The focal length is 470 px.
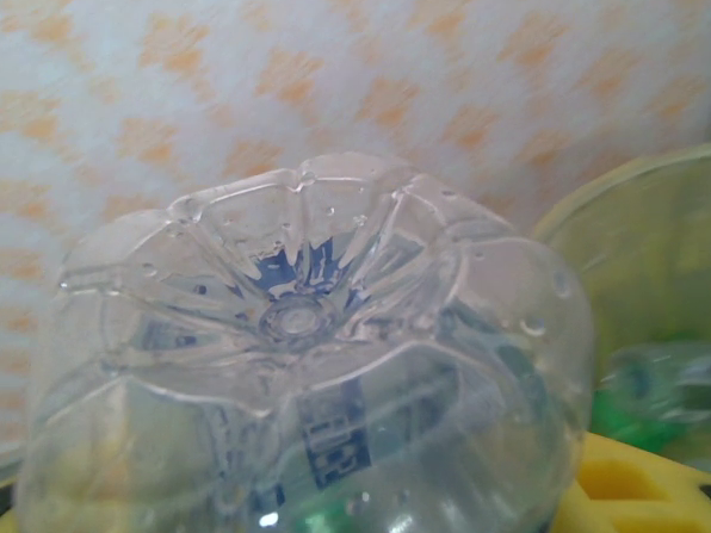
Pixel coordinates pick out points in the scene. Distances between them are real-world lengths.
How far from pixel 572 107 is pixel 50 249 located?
1.856ft

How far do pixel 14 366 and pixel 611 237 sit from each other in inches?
28.11

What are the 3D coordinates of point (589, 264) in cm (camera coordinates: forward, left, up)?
(30.8, -15.8, 0.2)

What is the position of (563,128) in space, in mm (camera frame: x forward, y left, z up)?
(484, -221, 147)

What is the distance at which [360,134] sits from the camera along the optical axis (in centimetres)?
45.5

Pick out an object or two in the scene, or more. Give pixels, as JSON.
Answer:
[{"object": "bottle", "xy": [301, 370]}]

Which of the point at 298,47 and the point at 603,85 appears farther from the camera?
the point at 603,85

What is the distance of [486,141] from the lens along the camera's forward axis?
1.584ft

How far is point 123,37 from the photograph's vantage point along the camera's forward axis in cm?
36.2

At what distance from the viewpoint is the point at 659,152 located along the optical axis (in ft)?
1.724

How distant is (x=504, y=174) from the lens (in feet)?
1.700

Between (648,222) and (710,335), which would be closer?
(648,222)

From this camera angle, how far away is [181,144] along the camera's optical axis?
0.435 meters

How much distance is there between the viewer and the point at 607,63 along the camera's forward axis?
43.7cm

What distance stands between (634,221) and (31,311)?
629mm

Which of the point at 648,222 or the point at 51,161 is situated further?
the point at 51,161

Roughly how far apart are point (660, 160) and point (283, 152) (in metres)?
0.317

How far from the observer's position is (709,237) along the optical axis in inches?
12.44
